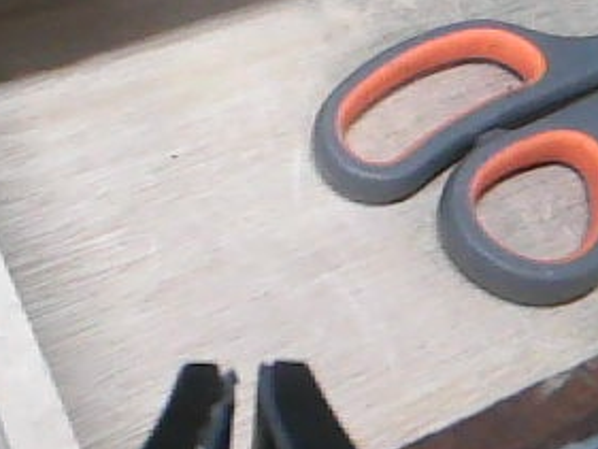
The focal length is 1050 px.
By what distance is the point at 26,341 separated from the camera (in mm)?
160

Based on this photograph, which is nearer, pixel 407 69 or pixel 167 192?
pixel 167 192

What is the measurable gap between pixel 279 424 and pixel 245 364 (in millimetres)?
128

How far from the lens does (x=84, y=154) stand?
9.97 inches

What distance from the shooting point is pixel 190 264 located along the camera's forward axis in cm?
23.8

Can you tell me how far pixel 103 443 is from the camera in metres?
0.21

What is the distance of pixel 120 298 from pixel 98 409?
0.086ft

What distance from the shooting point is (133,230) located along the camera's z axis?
24.2 centimetres

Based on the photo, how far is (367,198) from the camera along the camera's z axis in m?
0.25

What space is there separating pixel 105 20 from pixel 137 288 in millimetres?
85

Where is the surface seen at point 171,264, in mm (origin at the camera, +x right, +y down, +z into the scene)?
(-29, 9, 238)

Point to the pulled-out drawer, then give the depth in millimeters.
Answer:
[186,226], 244 millimeters

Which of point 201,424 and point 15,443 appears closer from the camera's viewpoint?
point 201,424

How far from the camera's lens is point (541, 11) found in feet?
0.99

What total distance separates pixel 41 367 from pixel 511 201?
0.454ft

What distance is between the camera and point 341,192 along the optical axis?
0.832 ft

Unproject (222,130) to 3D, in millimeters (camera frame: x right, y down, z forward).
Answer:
(-19, -24, 263)

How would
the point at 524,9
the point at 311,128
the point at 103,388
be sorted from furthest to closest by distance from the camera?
the point at 524,9 > the point at 311,128 > the point at 103,388
